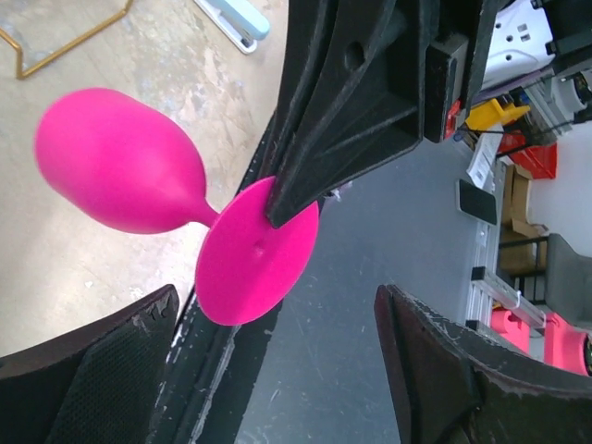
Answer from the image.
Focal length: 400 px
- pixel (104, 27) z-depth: 448 millimetres
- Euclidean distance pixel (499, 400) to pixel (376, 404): 560 millimetres
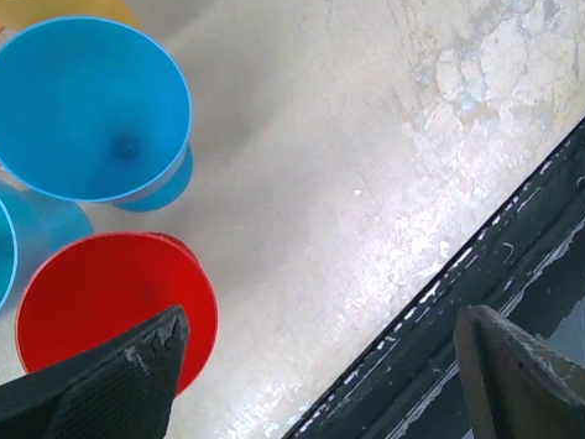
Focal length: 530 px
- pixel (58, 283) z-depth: 262 millimetres
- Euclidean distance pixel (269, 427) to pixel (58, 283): 224 millimetres
